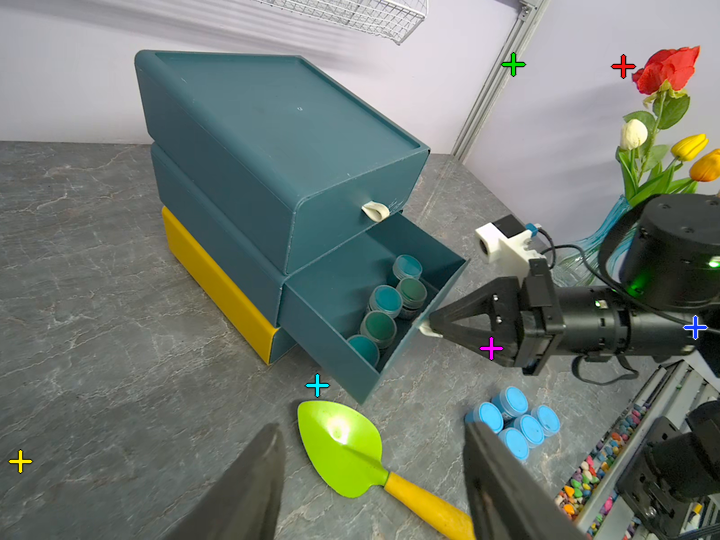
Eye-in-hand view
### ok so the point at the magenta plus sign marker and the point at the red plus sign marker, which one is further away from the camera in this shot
The point at the red plus sign marker.

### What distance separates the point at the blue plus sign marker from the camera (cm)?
21.3 centimeters.

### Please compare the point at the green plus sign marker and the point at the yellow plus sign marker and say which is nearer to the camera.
The point at the yellow plus sign marker.

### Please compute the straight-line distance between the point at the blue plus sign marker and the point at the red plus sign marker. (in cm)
65.9 centimeters.

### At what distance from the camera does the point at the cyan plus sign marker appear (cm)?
35.8 centimeters.

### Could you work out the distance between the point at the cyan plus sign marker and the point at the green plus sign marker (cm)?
88.5 centimeters.

